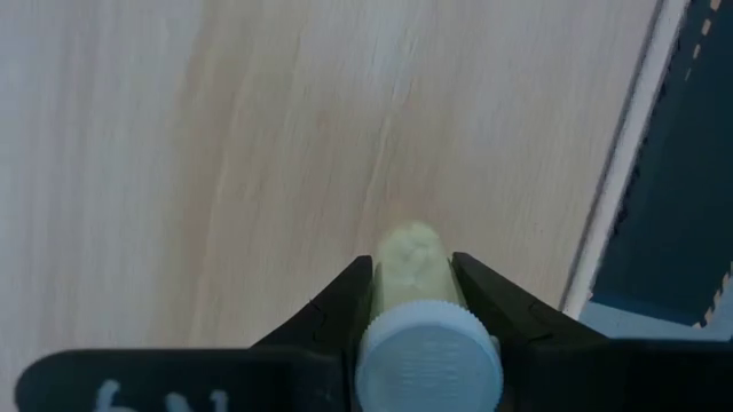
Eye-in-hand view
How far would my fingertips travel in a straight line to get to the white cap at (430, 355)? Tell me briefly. The gap from the gripper tips to the white cap at (430, 355) is around 5.0 centimeters.
